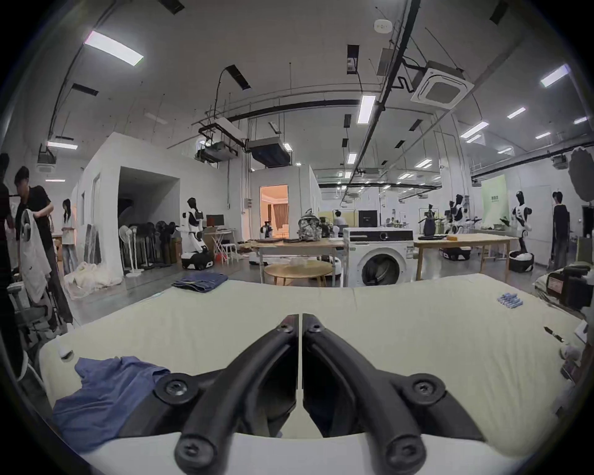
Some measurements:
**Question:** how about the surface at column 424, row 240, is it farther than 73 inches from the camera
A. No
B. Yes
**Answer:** A. No

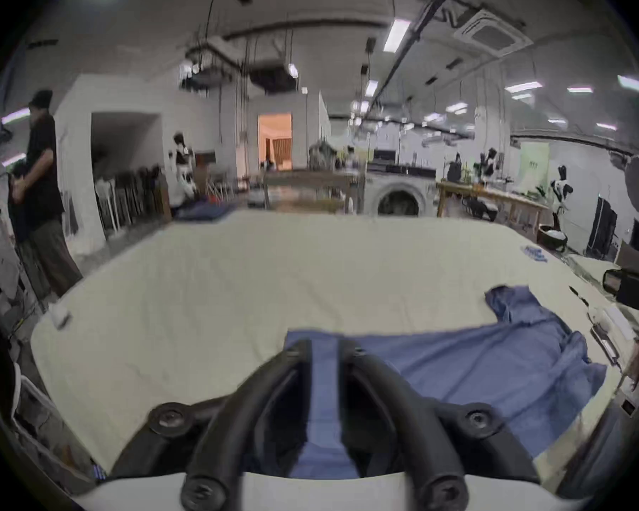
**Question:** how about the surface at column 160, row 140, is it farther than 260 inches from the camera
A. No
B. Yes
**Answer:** A. No

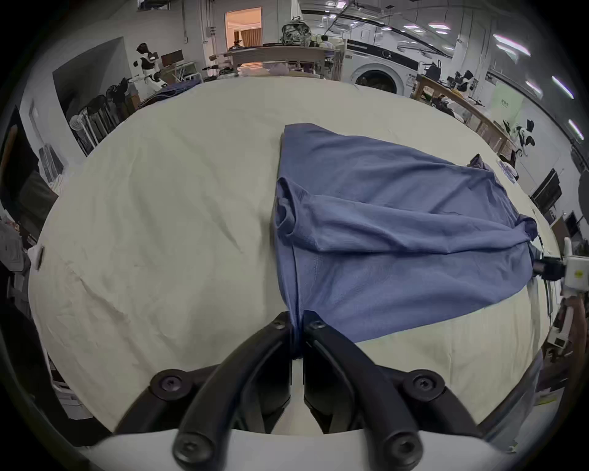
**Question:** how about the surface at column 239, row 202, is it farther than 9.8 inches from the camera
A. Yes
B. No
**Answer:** B. No

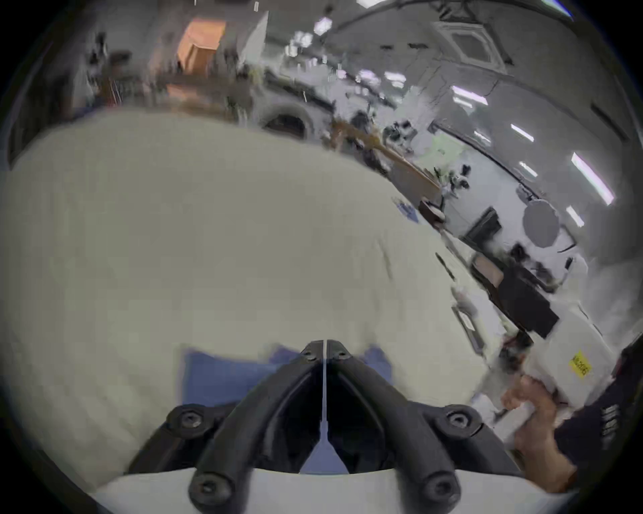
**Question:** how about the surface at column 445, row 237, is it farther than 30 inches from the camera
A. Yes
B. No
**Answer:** A. Yes

